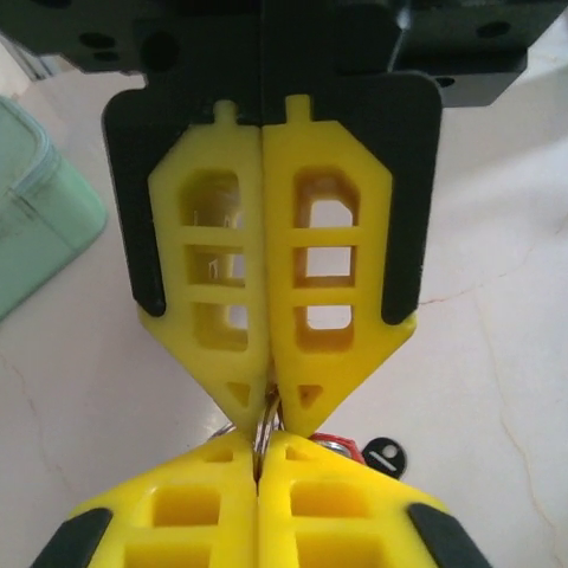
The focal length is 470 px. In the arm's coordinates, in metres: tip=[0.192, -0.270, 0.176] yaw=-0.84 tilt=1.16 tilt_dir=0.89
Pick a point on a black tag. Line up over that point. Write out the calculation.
Black tag: pixel (383, 454)
Going straight down, the gripper lands at: (382, 567)
Offset right in the picture ≈ 0.009 m
Offset up in the picture ≈ 0.049 m
Picture right, in the arm's axes = (cos(yaw), sin(yaw)) = (cos(-0.84), sin(-0.84)) = (0.667, -0.745)
Picture up, in the arm's axes = (-sin(yaw), cos(yaw)) = (0.745, 0.667)
Move = offset right × picture right + offset up × picture up = 0.009 × (0.667, -0.745) + 0.049 × (0.745, 0.667) = (0.043, 0.026) m
Goal = tip + move = (0.192, -0.270) + (0.043, 0.026) = (0.235, -0.244) m
Distance to move = √(0.043² + 0.026²) = 0.050 m
Already lined up (within 0.02 m)? 0.050 ≥ 0.02, so no
